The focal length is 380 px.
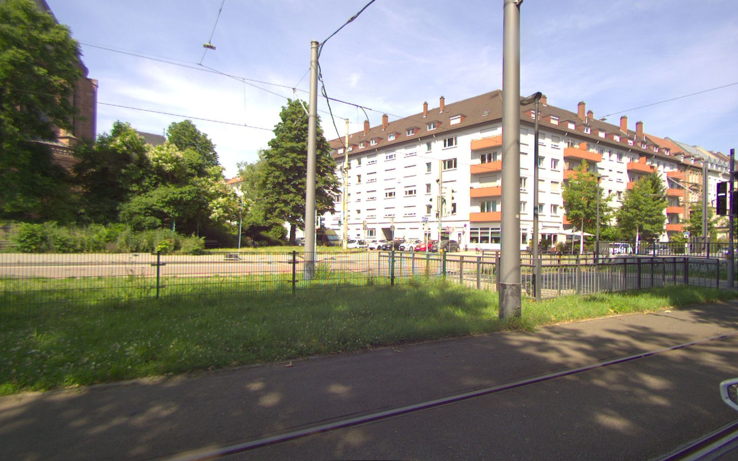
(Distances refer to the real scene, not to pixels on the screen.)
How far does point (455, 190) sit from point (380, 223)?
14.6 meters

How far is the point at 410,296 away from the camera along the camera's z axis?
8.10 metres

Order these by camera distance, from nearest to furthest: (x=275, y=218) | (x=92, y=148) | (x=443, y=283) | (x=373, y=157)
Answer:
(x=443, y=283), (x=92, y=148), (x=275, y=218), (x=373, y=157)

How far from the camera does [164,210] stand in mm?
29594

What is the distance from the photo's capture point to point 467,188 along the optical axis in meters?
47.3

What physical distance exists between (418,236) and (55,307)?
4491cm

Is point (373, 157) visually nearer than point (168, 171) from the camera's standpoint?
No

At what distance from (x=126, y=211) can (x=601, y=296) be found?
103 feet

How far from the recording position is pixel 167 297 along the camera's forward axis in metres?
7.23

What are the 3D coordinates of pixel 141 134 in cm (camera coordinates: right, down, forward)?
(-1845, -759, 3030)

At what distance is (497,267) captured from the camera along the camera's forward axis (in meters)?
6.31

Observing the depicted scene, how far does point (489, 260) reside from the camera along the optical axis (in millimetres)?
9351

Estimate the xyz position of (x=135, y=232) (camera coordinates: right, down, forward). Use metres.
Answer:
(-17.93, -0.09, 28.76)

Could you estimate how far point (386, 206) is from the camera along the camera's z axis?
195 ft

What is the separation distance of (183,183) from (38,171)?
1110 cm

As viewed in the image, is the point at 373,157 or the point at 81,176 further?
the point at 373,157

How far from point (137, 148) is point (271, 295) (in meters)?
29.2

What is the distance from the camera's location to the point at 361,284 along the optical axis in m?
9.96

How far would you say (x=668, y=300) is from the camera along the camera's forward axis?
28.5 feet

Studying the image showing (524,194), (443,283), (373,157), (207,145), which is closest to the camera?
(443,283)

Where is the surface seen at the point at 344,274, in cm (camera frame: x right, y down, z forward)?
(-97, 140, 1334)

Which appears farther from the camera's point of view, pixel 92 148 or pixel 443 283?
pixel 92 148

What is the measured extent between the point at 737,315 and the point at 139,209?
1326 inches
